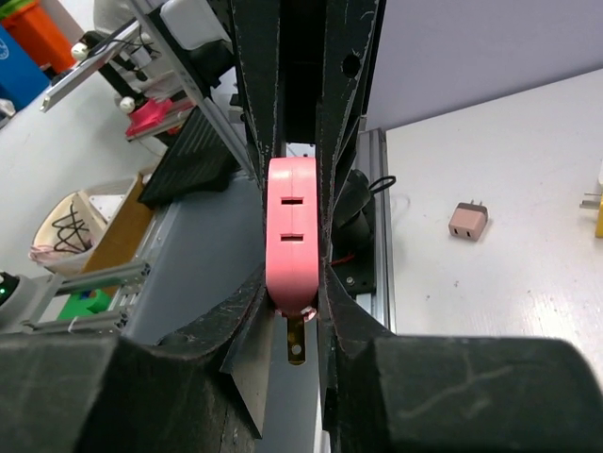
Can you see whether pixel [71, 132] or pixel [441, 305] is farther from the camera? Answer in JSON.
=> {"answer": "pixel [71, 132]"}
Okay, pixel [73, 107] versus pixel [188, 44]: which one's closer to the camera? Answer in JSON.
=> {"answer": "pixel [188, 44]"}
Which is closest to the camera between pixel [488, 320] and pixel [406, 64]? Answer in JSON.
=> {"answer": "pixel [488, 320]"}
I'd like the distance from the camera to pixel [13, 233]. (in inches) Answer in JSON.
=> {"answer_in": 73.8}
